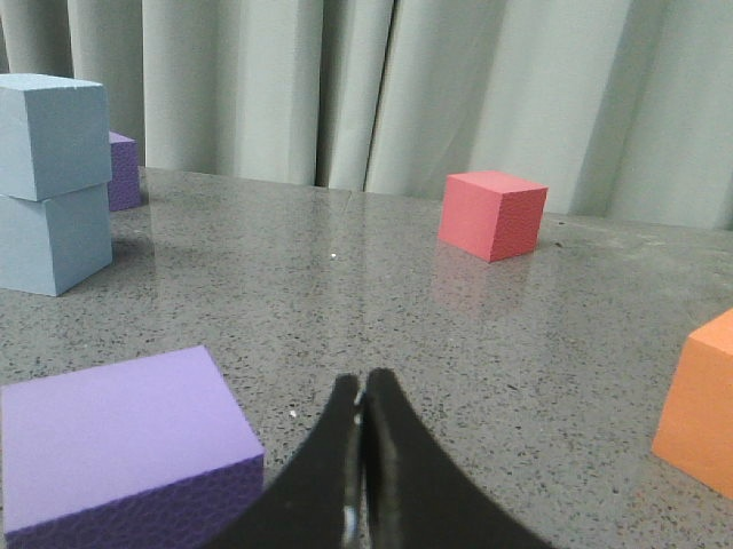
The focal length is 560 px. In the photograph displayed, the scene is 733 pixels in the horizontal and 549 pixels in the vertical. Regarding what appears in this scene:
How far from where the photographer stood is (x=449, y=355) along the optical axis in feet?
1.06

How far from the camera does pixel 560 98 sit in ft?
1.94

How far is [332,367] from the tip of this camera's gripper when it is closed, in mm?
187

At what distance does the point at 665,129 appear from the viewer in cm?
61.5

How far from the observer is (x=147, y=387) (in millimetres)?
176

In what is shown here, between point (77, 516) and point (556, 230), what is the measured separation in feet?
1.68

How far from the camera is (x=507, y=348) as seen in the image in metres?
0.34

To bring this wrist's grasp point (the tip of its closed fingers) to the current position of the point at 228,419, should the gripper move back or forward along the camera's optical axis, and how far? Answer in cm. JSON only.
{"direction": "forward", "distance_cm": 4.9}

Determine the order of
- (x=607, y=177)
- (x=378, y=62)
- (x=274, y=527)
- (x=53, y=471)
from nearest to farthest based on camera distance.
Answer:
(x=274, y=527) → (x=53, y=471) → (x=378, y=62) → (x=607, y=177)

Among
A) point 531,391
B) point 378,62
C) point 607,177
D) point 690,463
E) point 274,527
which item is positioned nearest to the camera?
point 274,527

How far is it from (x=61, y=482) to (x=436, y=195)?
0.55 meters

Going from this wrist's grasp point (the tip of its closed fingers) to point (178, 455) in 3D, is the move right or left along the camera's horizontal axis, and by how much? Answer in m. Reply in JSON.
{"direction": "left", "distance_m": 0.052}

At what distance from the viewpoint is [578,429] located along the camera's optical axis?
273 mm

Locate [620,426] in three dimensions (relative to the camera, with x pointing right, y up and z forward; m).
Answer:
(0.125, -0.080, 0.277)

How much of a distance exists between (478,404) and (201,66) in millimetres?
510

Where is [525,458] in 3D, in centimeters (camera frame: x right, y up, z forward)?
(7.1, -8.7, 25.0)

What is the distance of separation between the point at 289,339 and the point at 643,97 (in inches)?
19.74

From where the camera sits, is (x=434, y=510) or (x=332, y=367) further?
(x=332, y=367)

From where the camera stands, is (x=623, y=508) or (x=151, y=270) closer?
(x=623, y=508)

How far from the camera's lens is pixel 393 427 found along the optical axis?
8.9 centimetres

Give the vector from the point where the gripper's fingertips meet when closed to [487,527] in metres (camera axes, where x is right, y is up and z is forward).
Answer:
(0.011, 0.002, -0.053)

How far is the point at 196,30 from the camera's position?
61.3cm

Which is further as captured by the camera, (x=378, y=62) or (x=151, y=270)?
(x=378, y=62)

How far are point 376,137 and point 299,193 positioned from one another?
0.10 m

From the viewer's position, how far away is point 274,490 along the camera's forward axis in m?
0.07

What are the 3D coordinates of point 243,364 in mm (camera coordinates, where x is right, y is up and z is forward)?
(-63, -54, 297)

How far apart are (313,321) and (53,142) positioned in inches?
7.06
